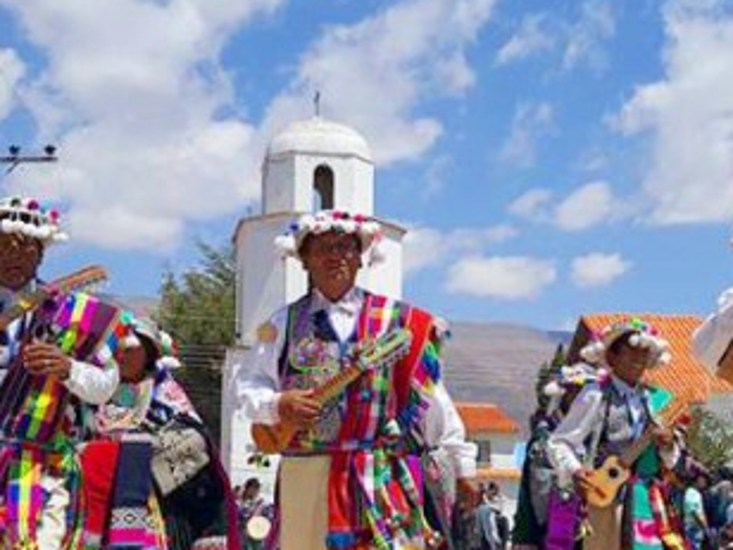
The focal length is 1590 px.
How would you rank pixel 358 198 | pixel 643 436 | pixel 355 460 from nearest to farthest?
pixel 355 460
pixel 643 436
pixel 358 198

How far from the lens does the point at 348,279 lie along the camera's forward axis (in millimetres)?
6441

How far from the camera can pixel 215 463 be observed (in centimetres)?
813

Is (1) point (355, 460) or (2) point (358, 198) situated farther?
(2) point (358, 198)

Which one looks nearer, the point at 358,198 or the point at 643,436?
the point at 643,436

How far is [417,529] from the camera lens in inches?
246

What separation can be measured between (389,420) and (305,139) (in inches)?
2019

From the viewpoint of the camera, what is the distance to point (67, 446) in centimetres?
608

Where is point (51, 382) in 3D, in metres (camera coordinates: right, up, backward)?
(-1.18, -0.40, -6.01)

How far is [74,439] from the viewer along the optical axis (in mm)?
6118

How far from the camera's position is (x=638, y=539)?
816 centimetres

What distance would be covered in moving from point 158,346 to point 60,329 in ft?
4.88

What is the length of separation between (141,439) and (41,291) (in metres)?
1.90

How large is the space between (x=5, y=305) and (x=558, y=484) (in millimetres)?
3707

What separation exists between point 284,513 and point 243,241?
170 ft

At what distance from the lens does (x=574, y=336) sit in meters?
58.2

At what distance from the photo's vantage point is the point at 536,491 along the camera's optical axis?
903 cm

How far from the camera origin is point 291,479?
6304 mm

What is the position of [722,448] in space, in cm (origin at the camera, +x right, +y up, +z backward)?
(1086, -530, -4803)

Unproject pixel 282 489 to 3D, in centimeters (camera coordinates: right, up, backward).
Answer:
(-34, -85, -633)

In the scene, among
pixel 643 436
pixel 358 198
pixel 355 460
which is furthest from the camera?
pixel 358 198

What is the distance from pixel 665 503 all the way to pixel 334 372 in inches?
114
